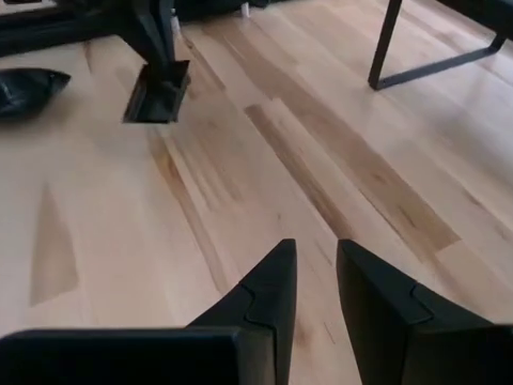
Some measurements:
sideways and up-down fingertip shift to the leaf-shaped plate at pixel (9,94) (inches)	11.5 left / 1.0 up
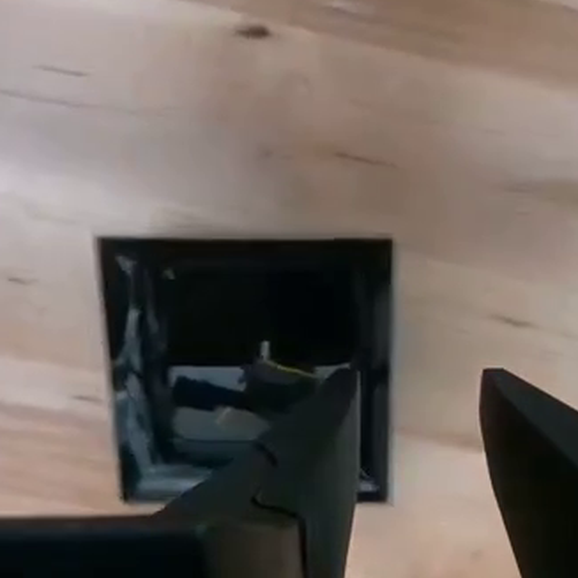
sideways and up-down fingertip shift to the small square black plate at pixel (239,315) (inches)	1.7 left / 0.0 up
